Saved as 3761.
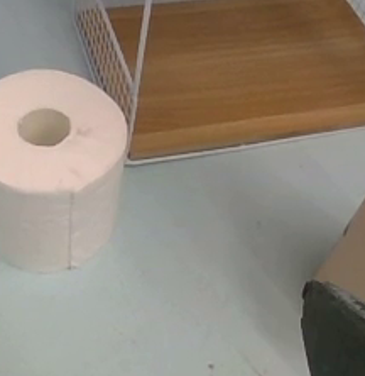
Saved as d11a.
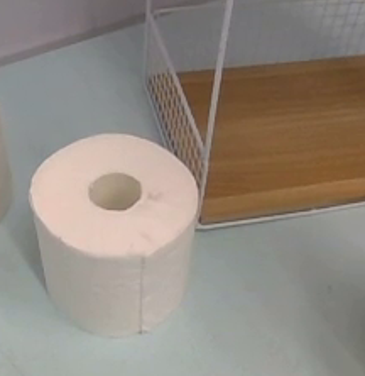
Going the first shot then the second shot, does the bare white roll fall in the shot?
yes
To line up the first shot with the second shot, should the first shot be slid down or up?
down
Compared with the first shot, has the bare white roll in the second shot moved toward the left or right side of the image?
right
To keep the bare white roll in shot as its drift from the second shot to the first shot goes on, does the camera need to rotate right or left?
left
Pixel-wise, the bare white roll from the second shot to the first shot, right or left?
left
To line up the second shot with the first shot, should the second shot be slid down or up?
up
